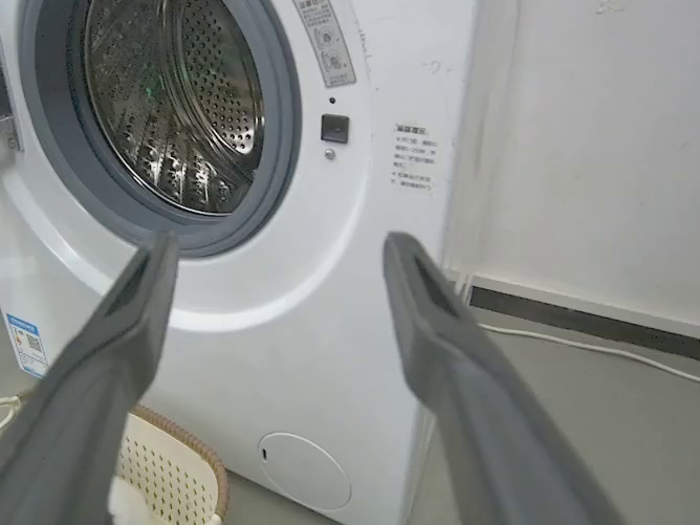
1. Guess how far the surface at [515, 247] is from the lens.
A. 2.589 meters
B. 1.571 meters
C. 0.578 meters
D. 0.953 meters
D. 0.953 meters
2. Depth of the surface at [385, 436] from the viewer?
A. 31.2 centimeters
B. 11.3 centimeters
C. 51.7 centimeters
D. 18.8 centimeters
C. 51.7 centimeters
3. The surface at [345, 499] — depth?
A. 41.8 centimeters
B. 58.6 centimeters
B. 58.6 centimeters
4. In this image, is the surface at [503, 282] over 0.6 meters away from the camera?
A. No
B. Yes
B. Yes
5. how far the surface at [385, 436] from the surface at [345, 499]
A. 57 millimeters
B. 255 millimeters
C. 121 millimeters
C. 121 millimeters
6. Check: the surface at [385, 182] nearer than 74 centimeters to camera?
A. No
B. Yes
B. Yes
